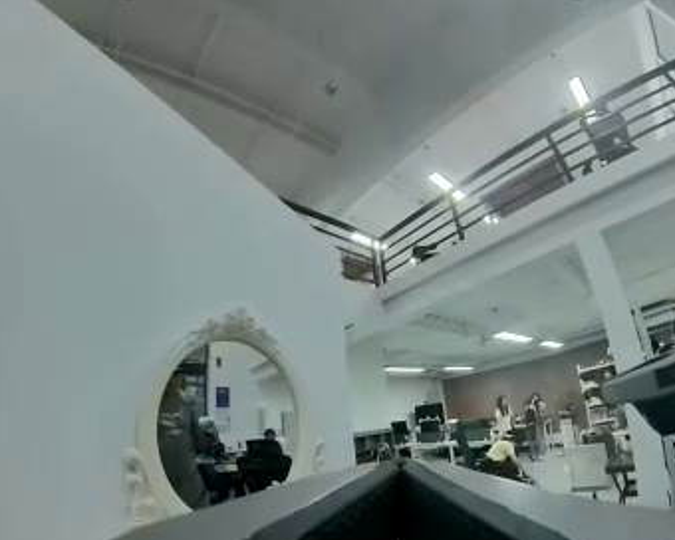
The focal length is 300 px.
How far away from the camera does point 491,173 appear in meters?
3.141

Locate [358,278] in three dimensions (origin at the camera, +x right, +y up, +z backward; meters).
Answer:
(0.256, -0.109, -3.781)

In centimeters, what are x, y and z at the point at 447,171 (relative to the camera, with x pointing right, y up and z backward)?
(192.4, 183.5, -514.6)

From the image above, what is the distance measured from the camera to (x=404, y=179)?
17.858 feet

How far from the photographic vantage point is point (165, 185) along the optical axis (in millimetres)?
1049

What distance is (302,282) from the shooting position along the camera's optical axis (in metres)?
1.231

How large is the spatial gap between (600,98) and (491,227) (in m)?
1.843

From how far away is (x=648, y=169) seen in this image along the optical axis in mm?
1497

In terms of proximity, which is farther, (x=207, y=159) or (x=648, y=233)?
(x=648, y=233)

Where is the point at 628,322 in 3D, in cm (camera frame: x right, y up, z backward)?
(197.3, -29.7, -144.2)

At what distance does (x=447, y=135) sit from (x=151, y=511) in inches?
215.65

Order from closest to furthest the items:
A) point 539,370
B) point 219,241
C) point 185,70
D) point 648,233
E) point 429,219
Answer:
point 219,241 → point 648,233 → point 429,219 → point 185,70 → point 539,370

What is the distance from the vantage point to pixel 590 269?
1.768 metres

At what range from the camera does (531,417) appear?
432.8 cm

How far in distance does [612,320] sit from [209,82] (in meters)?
5.751

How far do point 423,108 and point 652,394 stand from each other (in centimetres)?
491.6

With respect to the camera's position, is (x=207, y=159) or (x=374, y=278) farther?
(x=374, y=278)

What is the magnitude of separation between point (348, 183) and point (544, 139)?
11.657ft

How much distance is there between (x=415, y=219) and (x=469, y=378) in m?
3.368

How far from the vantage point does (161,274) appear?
908 mm

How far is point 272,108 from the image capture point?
15.190 feet

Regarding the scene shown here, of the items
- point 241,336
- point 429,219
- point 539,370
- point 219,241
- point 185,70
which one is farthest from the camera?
point 539,370

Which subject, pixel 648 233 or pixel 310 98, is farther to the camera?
pixel 310 98
